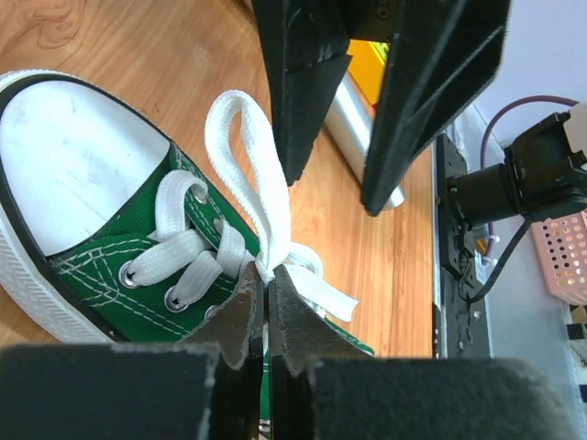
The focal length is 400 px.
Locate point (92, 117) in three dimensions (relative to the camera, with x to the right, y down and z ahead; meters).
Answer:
(-0.070, -0.036, 0.134)

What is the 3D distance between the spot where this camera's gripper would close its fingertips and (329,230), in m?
0.151

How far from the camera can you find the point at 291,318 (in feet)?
0.308

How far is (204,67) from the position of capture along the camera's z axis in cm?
24.6

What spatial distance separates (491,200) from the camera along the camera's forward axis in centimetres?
44.8

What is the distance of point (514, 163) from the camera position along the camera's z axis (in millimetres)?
429

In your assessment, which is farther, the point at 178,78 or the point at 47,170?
the point at 178,78

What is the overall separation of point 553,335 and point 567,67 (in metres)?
0.442

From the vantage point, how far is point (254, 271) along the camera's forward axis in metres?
0.133

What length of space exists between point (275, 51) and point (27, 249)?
108 millimetres

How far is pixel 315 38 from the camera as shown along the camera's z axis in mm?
158

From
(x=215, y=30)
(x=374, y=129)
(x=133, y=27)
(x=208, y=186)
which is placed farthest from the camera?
(x=215, y=30)

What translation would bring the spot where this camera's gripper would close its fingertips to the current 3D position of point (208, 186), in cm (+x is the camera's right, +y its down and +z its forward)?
(-2.8, -3.4, 2.6)

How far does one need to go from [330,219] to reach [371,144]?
0.159m

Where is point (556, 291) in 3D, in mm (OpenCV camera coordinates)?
(478, 131, 742)

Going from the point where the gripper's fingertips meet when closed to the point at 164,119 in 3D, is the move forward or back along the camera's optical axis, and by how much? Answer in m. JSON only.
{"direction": "forward", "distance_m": 0.062}

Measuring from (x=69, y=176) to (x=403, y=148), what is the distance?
0.378ft

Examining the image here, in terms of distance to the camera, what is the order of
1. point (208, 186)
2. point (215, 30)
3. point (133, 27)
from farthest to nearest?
point (215, 30) > point (133, 27) > point (208, 186)

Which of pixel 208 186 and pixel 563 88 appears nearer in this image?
pixel 208 186

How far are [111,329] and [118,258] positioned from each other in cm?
2.6

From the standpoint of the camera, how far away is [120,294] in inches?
4.96

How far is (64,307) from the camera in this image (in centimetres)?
12.5

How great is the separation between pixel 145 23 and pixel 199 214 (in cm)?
13.6

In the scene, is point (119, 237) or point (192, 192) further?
point (192, 192)

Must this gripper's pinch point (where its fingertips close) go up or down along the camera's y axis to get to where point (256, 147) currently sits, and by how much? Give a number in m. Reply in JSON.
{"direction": "up", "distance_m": 0.040}

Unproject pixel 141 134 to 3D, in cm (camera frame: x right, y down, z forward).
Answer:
(-5.9, -3.3, 15.1)

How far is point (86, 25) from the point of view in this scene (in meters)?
0.191
